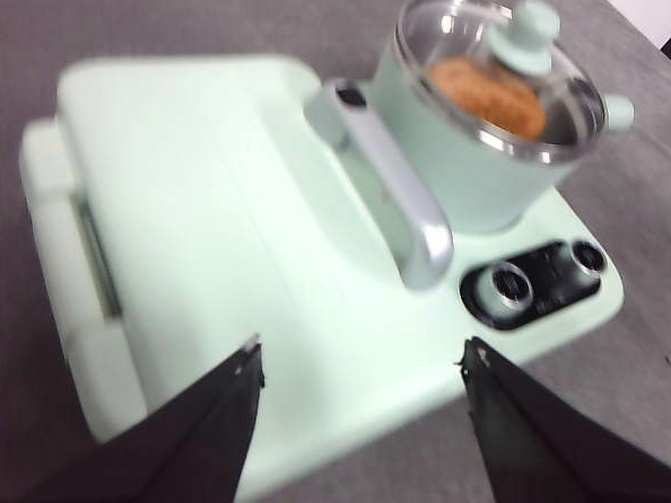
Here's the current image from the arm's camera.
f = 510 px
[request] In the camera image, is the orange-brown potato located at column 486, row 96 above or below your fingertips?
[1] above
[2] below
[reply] 1
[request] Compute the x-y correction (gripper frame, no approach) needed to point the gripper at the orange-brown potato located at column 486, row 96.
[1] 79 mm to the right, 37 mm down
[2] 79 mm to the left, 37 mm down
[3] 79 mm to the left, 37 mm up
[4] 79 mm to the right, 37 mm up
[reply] 4
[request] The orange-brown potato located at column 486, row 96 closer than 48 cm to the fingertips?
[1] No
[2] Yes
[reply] 2
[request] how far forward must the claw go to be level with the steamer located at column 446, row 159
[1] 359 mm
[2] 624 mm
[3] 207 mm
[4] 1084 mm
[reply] 3
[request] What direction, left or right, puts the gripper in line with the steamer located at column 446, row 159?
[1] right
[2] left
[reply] 1
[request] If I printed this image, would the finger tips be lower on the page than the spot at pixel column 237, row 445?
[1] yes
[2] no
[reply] 2
